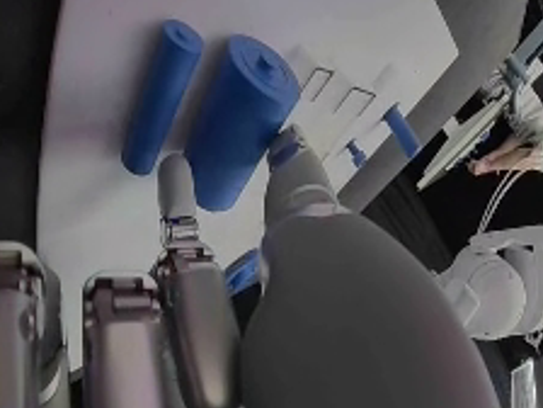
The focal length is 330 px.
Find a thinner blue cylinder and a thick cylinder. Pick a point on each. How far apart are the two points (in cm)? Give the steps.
Thinner blue cylinder: pixel (163, 98), depth ~ 10.0 cm
Thick cylinder: pixel (238, 120), depth ~ 11.8 cm
Difference in the image plane ~ 2.4 cm
Depth difference = 11.8 - 10.0 = 1.8 cm
Straight-line distance = sqrt(difference in the image plane**2 + depth difference**2) = sqrt(2.4**2 + 1.8**2) = 3.0 cm
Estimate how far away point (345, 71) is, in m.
0.19
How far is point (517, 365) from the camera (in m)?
2.42
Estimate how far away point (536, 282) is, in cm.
30.5
